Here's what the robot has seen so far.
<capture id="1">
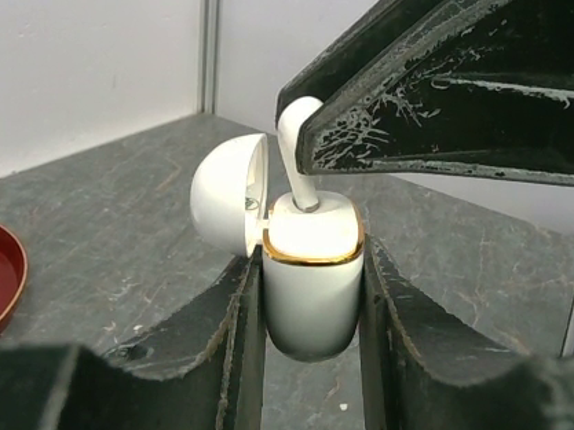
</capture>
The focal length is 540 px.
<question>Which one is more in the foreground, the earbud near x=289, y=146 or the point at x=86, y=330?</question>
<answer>That's the earbud near x=289, y=146.</answer>
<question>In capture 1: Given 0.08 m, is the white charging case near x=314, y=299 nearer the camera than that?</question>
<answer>No</answer>
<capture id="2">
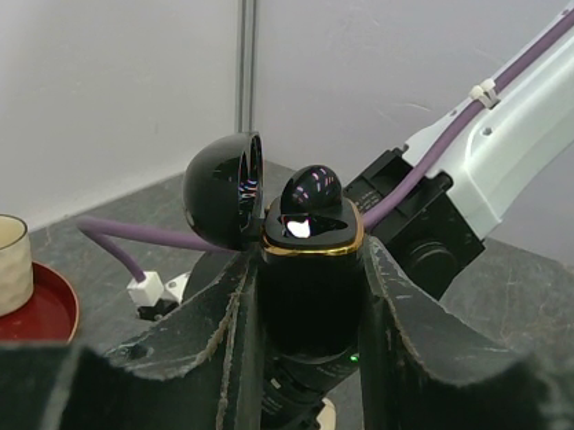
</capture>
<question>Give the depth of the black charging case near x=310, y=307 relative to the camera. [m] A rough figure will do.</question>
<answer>Close to 0.12 m.</answer>
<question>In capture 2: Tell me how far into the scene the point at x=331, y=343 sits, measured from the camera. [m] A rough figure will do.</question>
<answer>It's about 0.12 m away.</answer>
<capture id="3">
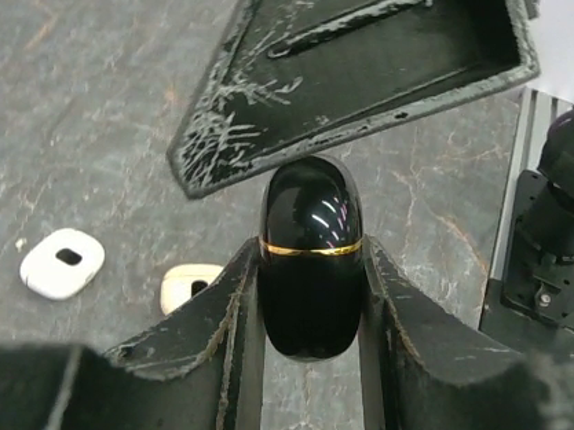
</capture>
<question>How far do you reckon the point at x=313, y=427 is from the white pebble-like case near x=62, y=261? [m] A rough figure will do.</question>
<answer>It's about 0.21 m.</answer>
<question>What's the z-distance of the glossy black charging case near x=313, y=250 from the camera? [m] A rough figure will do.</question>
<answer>Roughly 0.12 m from the viewpoint.</answer>
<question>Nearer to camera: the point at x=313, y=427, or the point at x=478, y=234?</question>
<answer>Pretty sure it's the point at x=313, y=427.</answer>
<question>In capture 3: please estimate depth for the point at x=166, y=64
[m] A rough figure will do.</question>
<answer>About 0.62 m.</answer>
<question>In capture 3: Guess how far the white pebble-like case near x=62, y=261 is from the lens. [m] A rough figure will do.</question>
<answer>It's about 0.39 m away.</answer>
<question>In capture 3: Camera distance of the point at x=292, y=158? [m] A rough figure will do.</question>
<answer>Roughly 0.12 m.</answer>
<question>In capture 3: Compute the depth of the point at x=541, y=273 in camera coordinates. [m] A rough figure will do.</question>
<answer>Maybe 0.47 m.</answer>
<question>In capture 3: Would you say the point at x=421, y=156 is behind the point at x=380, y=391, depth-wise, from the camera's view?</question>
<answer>Yes</answer>
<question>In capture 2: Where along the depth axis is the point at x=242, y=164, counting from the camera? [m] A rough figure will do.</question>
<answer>It's about 0.11 m away.</answer>
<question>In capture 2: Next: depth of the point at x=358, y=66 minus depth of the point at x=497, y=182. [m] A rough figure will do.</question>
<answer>0.62 m behind.</answer>
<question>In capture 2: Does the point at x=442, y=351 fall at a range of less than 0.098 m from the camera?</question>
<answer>Yes</answer>
